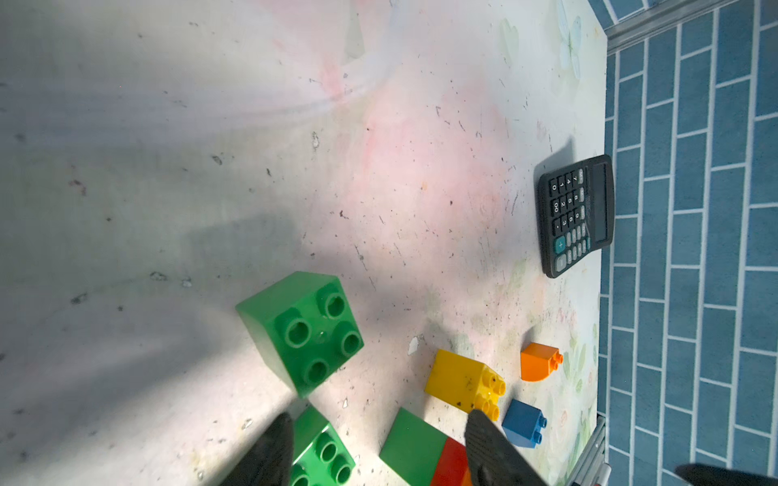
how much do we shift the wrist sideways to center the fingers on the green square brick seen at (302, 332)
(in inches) 1 in to the left
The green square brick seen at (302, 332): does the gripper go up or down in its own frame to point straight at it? Up
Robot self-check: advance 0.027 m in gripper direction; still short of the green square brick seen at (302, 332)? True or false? False
